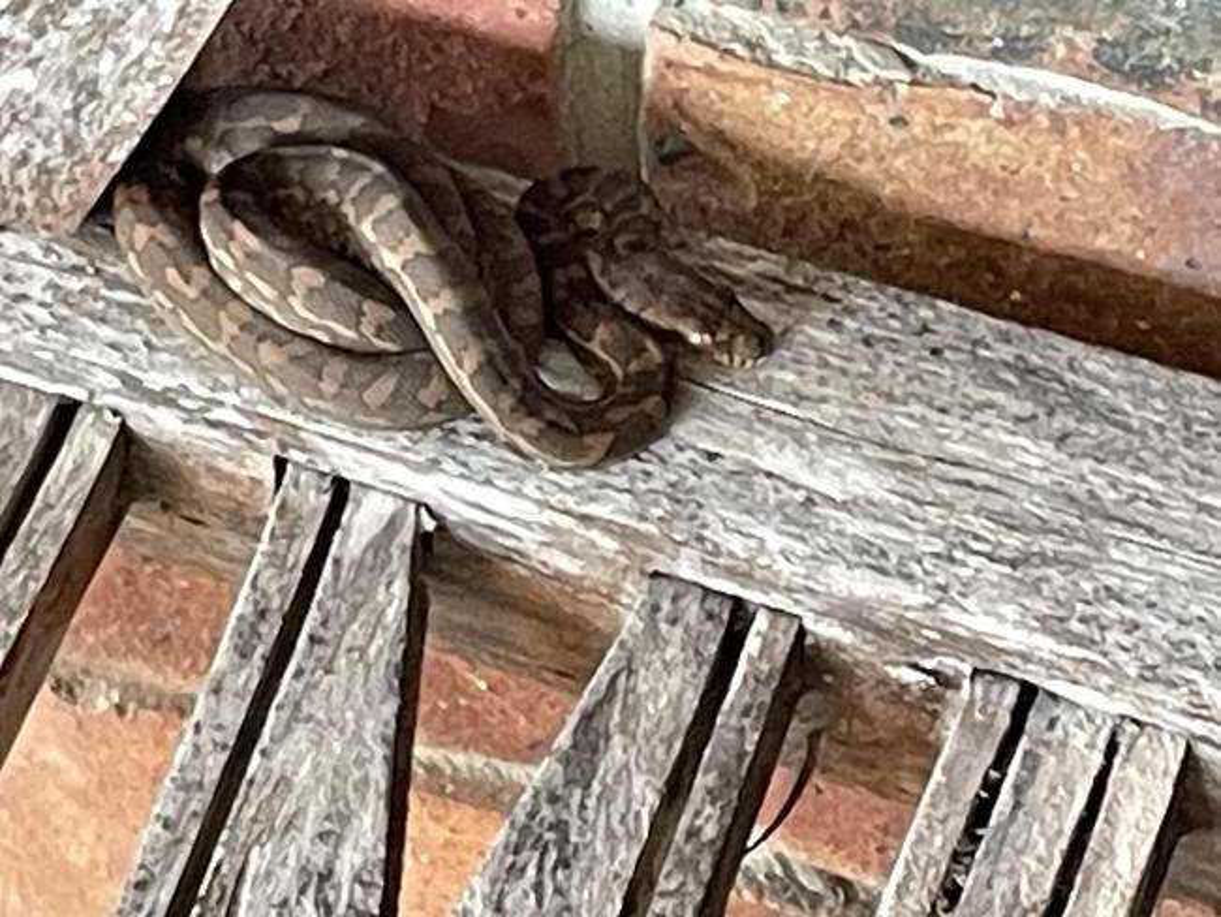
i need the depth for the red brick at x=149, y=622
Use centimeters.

192.2

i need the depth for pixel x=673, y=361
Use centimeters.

161.4

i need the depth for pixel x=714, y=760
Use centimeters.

153.8

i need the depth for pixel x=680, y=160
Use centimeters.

166.6

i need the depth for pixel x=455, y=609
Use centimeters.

167.2

